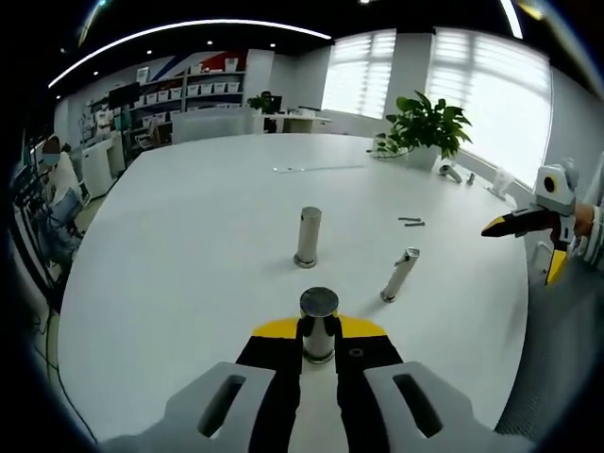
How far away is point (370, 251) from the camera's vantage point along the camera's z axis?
0.256 m

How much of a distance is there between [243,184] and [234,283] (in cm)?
25.3

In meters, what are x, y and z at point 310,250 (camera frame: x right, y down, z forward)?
(-0.004, 0.021, 0.210)

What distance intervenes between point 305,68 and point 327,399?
5.692m

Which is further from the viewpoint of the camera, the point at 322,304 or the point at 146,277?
the point at 146,277

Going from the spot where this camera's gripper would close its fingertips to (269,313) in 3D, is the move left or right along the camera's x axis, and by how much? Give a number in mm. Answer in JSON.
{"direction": "left", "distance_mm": 44}

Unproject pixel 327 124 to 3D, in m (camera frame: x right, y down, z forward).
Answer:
(0.202, -1.838, 3.098)

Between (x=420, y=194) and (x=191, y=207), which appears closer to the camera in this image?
(x=191, y=207)

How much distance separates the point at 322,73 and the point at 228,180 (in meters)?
4.631

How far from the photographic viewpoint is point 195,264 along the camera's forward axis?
19.3 centimetres

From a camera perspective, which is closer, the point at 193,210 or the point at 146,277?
the point at 146,277

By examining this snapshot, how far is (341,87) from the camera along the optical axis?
3.197 metres

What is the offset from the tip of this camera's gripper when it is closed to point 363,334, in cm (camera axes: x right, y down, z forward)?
(1.9, -1.0, -3.3)

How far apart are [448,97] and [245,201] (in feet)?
9.076

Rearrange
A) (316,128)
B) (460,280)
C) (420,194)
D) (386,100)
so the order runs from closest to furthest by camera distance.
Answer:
(460,280)
(420,194)
(386,100)
(316,128)

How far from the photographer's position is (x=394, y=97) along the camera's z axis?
2.324 metres

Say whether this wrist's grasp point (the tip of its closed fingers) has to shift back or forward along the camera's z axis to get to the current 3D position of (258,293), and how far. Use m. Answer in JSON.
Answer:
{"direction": "forward", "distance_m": 0.065}

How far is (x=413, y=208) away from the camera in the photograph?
39.9 cm

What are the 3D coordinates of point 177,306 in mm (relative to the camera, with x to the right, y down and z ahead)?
(-130, 71, 147)

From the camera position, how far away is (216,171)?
1.413ft

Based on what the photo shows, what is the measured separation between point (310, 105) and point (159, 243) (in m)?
4.922

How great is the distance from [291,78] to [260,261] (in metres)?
5.996

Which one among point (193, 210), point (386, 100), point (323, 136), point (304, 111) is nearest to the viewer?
point (193, 210)

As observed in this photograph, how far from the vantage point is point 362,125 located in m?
3.004

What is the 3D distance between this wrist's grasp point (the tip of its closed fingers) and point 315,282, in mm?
87

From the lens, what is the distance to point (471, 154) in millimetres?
1688

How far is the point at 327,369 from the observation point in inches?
5.03
